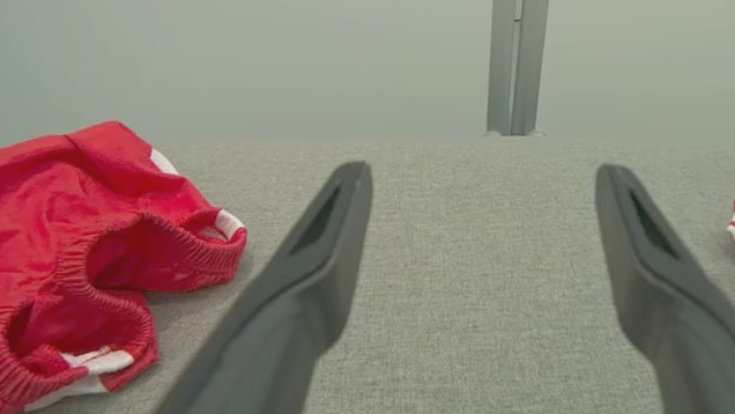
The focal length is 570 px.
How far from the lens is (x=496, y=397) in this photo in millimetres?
267

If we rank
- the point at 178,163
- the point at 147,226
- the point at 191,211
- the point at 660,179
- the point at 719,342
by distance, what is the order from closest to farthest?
the point at 719,342, the point at 147,226, the point at 191,211, the point at 660,179, the point at 178,163

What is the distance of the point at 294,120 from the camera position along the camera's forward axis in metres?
0.856

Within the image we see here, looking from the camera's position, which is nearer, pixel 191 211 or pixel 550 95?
pixel 191 211

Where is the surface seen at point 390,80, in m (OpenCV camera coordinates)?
(0.034, -0.186, 0.816)

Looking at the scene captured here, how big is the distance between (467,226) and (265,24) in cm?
52.8

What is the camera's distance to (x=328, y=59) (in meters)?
0.806

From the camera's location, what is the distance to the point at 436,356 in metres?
0.291

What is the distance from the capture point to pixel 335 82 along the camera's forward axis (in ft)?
2.703

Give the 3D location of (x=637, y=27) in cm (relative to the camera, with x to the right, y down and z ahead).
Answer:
(39.1, -26.1, 74.8)

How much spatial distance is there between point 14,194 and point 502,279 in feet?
0.932

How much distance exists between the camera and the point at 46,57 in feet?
2.725

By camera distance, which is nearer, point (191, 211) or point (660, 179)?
point (191, 211)

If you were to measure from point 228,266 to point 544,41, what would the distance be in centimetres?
61.0

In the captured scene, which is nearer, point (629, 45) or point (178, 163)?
point (178, 163)

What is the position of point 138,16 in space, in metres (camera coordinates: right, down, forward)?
(-0.306, -0.258, 0.792)

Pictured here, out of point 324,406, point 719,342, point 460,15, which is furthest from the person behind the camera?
point 460,15

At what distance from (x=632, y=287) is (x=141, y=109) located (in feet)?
2.871

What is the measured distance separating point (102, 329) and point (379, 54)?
585mm

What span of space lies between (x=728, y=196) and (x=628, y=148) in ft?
0.362

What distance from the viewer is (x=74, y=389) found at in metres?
0.283

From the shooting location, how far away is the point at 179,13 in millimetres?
787

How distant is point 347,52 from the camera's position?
0.799 metres
